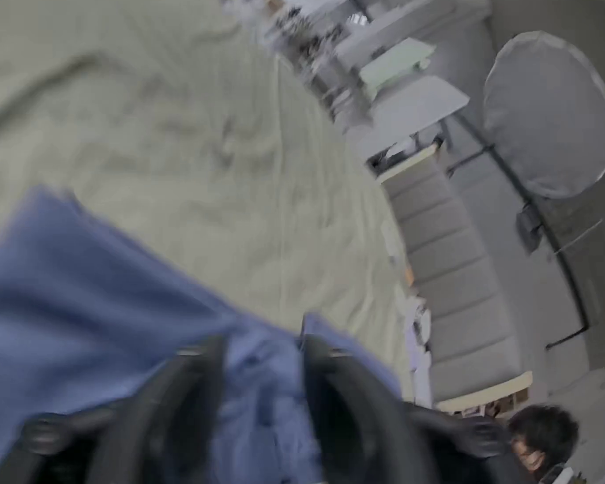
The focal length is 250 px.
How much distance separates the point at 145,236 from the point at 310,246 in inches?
9.50

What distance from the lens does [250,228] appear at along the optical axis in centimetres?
25.7

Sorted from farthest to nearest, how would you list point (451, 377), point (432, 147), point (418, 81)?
point (418, 81), point (432, 147), point (451, 377)

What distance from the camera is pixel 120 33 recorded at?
16.8 centimetres

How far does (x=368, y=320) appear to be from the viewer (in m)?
0.456

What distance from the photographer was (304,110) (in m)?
0.668

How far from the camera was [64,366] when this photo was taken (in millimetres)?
76

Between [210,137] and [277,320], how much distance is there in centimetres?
21.0

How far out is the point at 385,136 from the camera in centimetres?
286.6

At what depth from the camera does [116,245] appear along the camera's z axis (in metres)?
0.117

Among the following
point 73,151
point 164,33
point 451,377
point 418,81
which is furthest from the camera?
point 418,81

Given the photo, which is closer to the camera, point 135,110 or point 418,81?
point 135,110

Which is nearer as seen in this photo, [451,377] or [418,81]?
[451,377]

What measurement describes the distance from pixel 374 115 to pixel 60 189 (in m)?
3.843

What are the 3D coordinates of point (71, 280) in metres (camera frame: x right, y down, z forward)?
(-0.117, 0.023, 0.090)

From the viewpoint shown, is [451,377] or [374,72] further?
[374,72]

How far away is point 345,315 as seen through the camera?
1.244 ft

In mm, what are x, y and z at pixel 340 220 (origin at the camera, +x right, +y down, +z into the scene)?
(80, -44, 521)

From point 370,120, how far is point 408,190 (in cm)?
256.6

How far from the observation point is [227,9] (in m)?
0.585

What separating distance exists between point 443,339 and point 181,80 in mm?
1071

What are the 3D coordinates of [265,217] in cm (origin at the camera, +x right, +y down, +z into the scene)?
(-4.2, -2.8, 28.9)

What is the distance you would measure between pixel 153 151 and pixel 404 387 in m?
0.676
